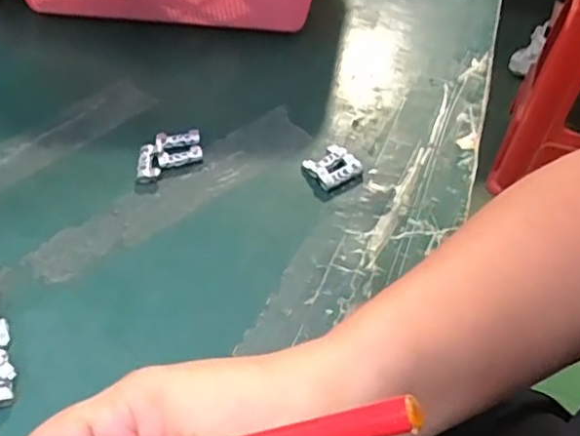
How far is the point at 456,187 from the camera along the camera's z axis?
1.337 feet

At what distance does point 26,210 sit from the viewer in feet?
1.285

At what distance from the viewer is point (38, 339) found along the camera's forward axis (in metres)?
0.333

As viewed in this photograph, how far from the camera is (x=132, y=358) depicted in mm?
327

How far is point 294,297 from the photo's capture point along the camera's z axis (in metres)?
0.350

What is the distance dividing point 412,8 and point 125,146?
29.9 cm

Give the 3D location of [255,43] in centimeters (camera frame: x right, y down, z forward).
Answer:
(-2.8, -14.5, 51.8)

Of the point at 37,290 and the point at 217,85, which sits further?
the point at 217,85

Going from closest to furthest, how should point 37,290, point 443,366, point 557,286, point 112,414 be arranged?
point 112,414
point 443,366
point 557,286
point 37,290

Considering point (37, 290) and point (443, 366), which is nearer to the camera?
point (443, 366)

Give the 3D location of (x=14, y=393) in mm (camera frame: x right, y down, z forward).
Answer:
(-140, 89, 313)

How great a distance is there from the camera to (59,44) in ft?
1.708

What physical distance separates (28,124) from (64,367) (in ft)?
0.668

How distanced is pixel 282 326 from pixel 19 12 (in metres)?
0.400

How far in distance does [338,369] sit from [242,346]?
0.404 feet

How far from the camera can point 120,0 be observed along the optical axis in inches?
19.88

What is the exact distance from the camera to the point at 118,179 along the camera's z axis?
407mm

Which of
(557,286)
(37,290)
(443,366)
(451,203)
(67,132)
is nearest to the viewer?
(443,366)

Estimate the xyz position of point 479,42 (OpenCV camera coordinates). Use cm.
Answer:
(15.6, -14.5, 51.6)

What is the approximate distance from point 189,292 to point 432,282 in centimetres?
15.4

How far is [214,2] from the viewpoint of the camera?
1.615 feet

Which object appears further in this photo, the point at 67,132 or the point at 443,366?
the point at 67,132
